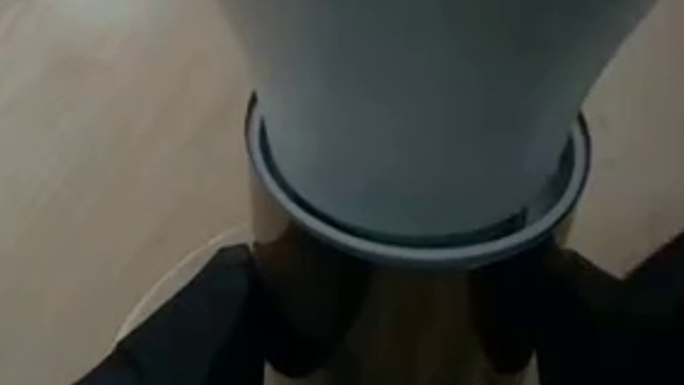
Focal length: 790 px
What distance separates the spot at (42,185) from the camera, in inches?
7.5 in
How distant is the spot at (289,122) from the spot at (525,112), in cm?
2.2 cm
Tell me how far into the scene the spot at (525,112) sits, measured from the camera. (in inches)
2.7 in
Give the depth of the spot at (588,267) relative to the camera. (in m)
0.100 m
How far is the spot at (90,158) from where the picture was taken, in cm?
19.8 cm
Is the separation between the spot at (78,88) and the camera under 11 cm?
no
